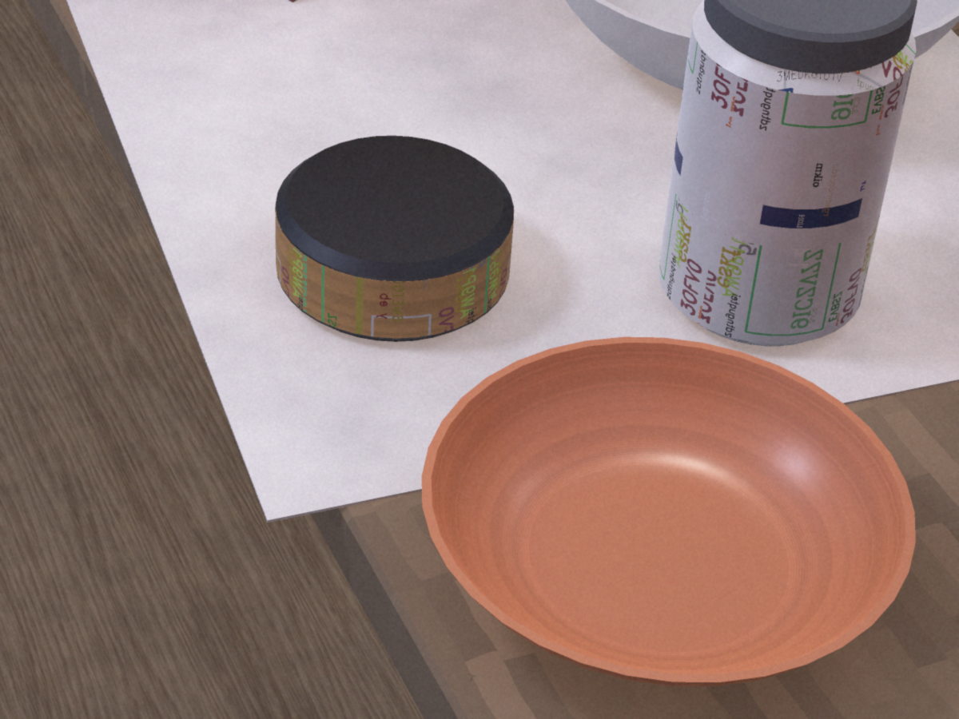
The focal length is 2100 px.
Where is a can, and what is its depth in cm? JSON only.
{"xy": [393, 238], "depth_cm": 72.6}
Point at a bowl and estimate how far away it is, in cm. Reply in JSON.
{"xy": [668, 510], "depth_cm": 67.4}
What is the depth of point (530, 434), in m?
0.684
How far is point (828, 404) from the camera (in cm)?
68.0
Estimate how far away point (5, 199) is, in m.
1.952
